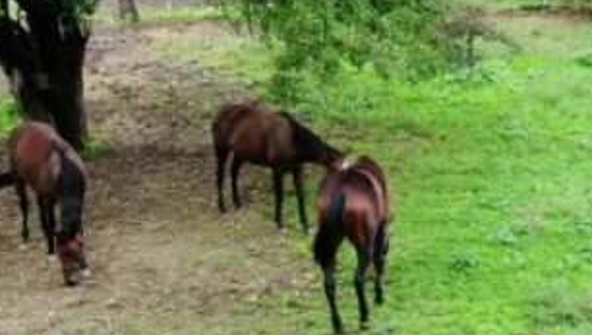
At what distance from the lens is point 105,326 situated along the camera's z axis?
7702mm

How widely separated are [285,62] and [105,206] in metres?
2.57

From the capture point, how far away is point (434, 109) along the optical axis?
1409 cm

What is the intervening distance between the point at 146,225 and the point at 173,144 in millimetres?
3213

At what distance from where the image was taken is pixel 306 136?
9747 millimetres

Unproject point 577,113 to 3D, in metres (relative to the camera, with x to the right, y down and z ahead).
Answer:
(3.97, -0.77, 13.44)

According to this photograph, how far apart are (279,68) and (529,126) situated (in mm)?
4118

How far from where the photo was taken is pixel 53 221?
9316mm

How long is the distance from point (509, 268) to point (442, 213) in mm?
1500

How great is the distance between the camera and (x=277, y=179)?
9882 mm

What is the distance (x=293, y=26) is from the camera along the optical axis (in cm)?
986

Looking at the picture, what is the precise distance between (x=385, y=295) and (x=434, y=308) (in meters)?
0.49

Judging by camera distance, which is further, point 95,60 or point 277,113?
point 95,60

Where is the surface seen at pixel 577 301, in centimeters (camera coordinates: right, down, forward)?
(223, 106, 745)

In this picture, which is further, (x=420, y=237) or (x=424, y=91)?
(x=424, y=91)

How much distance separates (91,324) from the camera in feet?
25.4

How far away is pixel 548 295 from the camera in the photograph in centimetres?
762

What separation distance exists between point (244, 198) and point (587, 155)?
13.8ft

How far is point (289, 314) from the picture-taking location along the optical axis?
7806 millimetres

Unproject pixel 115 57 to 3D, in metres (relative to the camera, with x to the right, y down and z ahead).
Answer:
(-3.56, -2.16, 19.51)

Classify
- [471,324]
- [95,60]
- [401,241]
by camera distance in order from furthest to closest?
[95,60] → [401,241] → [471,324]

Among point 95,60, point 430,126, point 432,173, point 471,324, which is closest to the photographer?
point 471,324

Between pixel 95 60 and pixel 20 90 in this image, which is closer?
pixel 20 90
